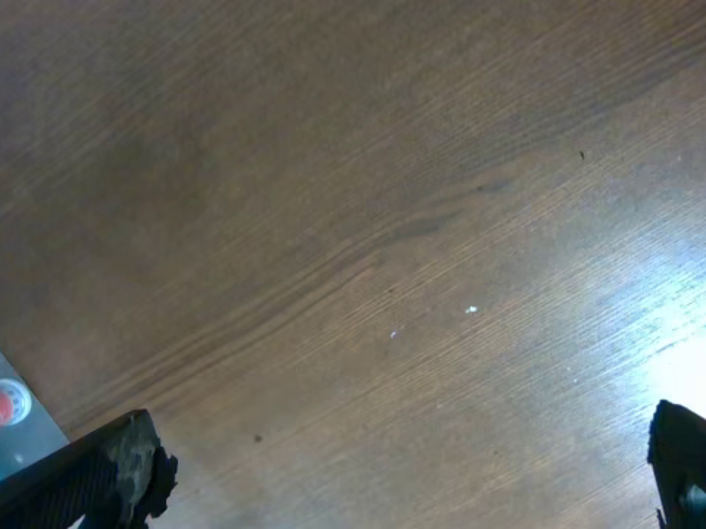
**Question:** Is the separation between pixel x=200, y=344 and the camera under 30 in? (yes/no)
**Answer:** yes

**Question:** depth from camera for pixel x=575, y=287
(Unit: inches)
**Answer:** Close to 12.2 in.

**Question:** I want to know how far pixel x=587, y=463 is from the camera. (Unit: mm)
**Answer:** Maybe 324 mm.

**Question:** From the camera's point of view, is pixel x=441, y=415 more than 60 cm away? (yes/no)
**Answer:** no

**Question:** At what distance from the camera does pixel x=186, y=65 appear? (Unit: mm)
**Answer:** I'd estimate 326 mm.

